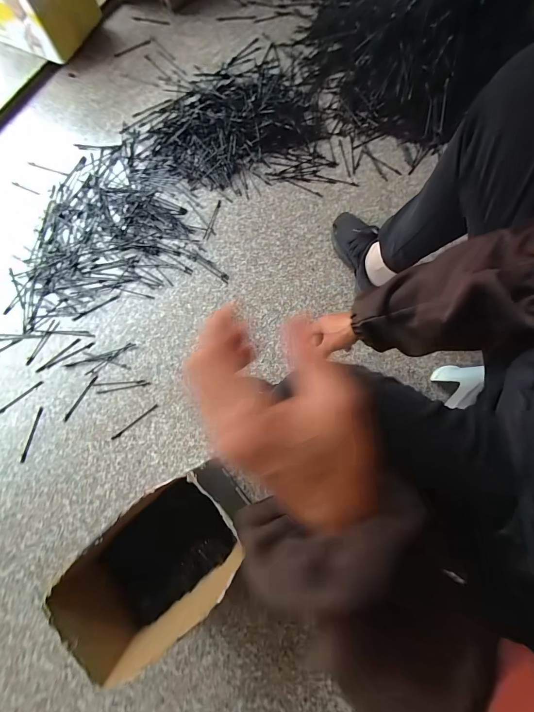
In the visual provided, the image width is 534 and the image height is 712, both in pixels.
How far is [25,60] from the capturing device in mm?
852

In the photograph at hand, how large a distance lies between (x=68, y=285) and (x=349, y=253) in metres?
0.649

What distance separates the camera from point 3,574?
590mm

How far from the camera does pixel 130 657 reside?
15.34 inches

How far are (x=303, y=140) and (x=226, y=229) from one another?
1.018 feet

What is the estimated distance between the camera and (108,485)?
0.628 m

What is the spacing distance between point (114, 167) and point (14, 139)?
27.4 centimetres

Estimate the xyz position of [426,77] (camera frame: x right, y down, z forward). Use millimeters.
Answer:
(398, -694, 770)

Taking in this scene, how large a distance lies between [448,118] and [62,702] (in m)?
1.596

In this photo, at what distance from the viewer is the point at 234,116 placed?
778mm

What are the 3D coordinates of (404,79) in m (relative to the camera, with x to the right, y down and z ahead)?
(0.349, -0.702, 0.785)

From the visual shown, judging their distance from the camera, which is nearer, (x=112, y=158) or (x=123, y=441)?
(x=123, y=441)

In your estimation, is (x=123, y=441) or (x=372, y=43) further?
(x=372, y=43)

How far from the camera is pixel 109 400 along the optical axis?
671mm

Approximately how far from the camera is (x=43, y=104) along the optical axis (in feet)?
2.736

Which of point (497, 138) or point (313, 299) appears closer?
point (497, 138)

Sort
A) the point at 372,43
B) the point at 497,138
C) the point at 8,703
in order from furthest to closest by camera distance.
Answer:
the point at 372,43, the point at 8,703, the point at 497,138

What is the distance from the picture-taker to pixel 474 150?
0.347 m

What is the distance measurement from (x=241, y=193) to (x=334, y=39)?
528 millimetres

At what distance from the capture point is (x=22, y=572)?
0.591 metres

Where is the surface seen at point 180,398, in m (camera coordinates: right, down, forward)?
(-0.190, 0.093, 0.677)

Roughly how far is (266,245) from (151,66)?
628 millimetres

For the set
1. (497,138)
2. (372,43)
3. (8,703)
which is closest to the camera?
(497,138)
